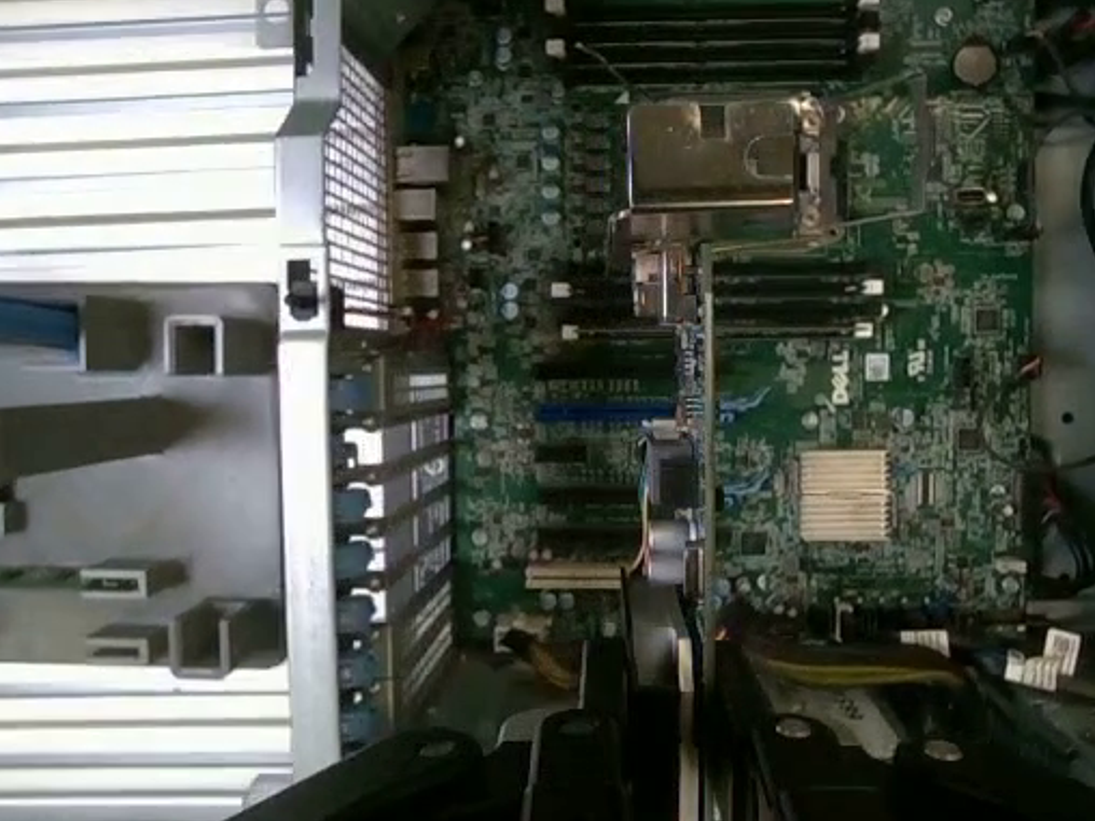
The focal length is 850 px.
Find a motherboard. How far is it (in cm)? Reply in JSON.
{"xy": [865, 343], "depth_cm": 41.4}
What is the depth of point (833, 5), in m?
0.402
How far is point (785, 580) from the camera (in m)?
0.422
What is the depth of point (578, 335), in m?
0.404
